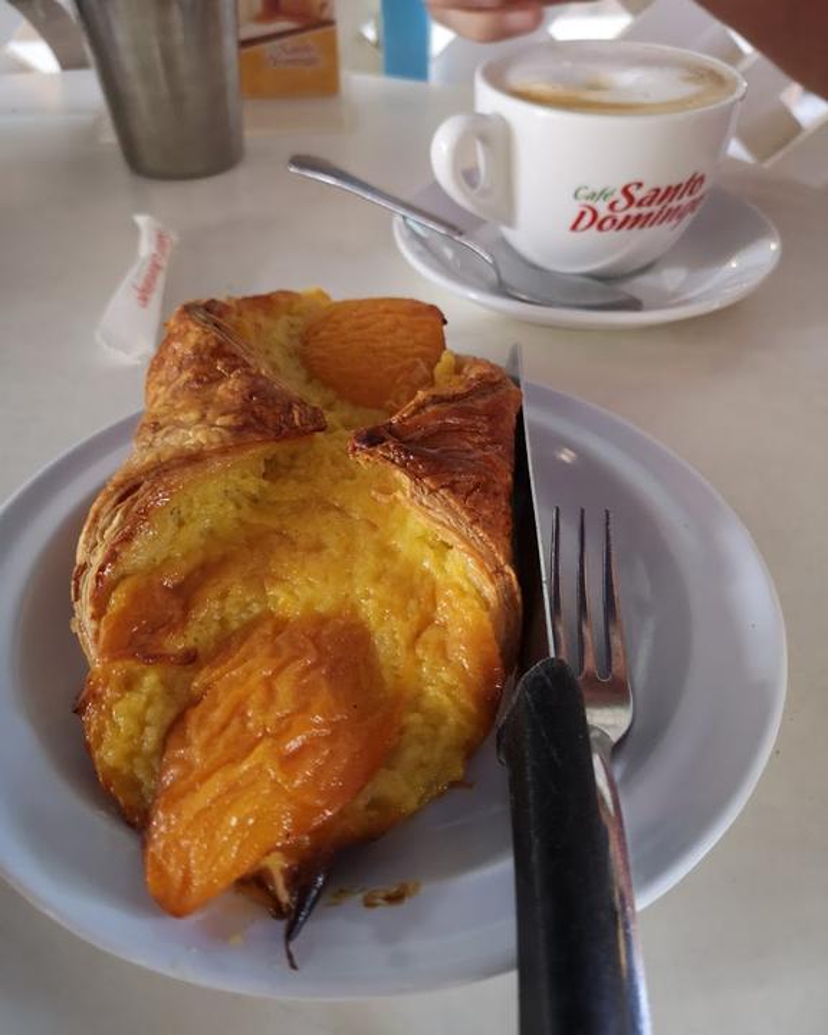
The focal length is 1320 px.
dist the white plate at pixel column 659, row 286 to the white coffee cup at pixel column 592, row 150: 65 mm.
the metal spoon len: 139 mm.
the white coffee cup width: 106 mm.
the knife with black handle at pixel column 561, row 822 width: 19 mm.
